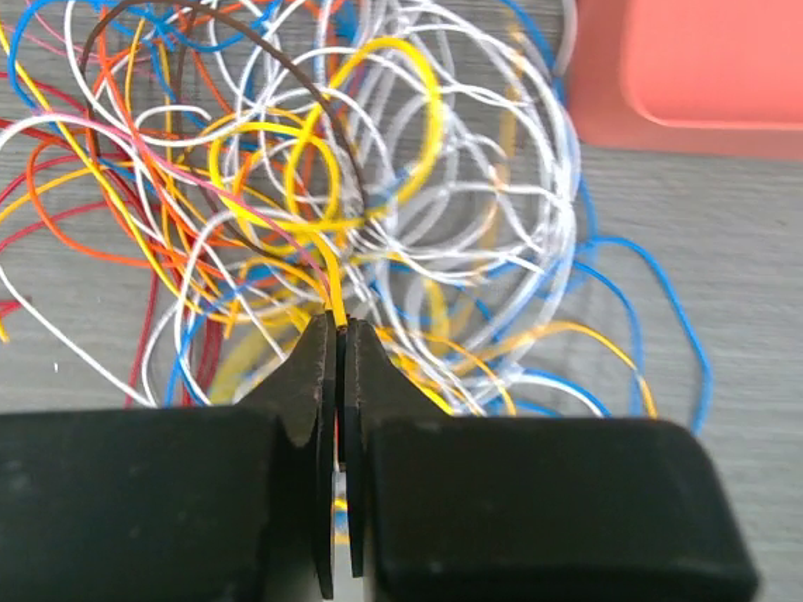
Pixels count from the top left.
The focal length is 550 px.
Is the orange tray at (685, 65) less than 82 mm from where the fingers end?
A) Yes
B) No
B
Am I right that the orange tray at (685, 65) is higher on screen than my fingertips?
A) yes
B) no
A
